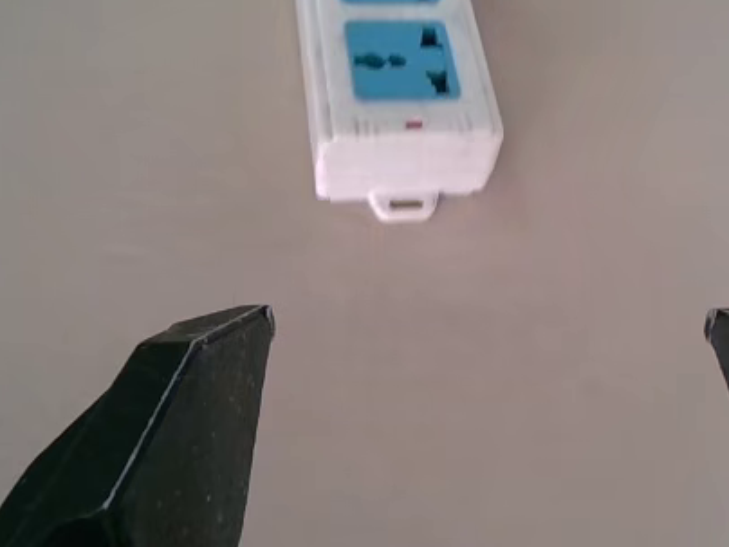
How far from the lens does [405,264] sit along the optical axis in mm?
245

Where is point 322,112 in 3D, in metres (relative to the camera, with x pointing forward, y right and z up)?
(0.209, -0.012, 0.047)

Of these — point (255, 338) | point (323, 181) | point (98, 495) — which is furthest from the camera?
point (323, 181)

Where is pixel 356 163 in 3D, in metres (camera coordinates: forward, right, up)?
(0.215, -0.002, 0.033)

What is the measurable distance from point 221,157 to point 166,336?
183 mm

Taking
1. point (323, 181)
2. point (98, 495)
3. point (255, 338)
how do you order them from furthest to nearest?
point (323, 181), point (255, 338), point (98, 495)

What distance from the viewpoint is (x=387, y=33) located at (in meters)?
0.23

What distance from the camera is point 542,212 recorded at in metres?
0.26

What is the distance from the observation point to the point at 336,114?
0.681 ft

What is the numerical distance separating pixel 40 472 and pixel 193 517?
0.02 metres

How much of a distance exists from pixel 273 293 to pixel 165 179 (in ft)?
0.18

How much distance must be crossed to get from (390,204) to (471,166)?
33mm

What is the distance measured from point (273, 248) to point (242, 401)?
153 millimetres

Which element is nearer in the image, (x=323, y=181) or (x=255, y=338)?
(x=255, y=338)

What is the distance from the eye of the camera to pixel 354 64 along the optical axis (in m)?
0.22

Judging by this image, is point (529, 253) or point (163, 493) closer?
point (163, 493)

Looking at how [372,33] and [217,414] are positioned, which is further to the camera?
[372,33]

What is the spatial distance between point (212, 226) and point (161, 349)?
6.69 inches

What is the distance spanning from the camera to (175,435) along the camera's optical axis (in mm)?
71

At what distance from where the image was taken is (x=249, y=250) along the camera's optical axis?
0.24 metres

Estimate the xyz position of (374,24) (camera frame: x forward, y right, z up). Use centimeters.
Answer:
(22.7, 0.3, 7.9)

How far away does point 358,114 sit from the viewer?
209mm

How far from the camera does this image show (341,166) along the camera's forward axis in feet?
0.70
